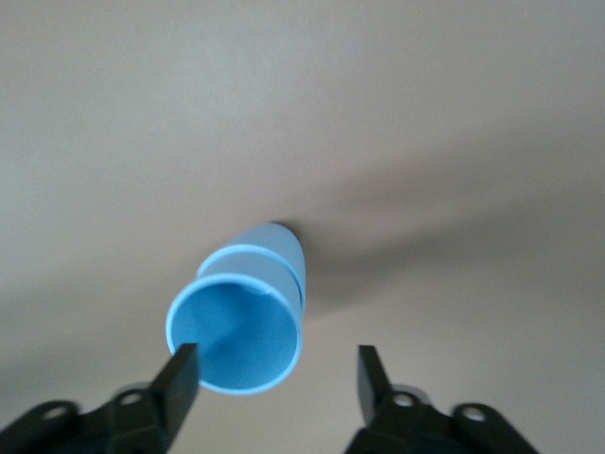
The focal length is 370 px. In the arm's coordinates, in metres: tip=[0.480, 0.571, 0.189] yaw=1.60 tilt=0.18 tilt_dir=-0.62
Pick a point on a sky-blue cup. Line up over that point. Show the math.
Sky-blue cup: at (255, 279)
Spot straight below the gripper: (292, 319)
Error right in the image ≈ -0.018 m
Error up in the image ≈ 0.025 m
Image right, in the arm's axes = (cos(yaw), sin(yaw)) = (cos(1.60), sin(1.60)) = (-0.029, 1.000)
Image up, in the arm's axes = (-sin(yaw), cos(yaw)) = (-1.000, -0.029)
Move = error right × image right + error up × image up = -0.018 × (-0.029, 1.000) + 0.025 × (-1.000, -0.029) = (-0.024, -0.019) m
Target = tip + move = (0.480, 0.571) + (-0.024, -0.019) = (0.456, 0.552) m
Distance to move = √((-0.024)² + (-0.019)²) = 0.031 m
Lined up before moving (within 0.02 m)? 0.031 ≥ 0.02, so no
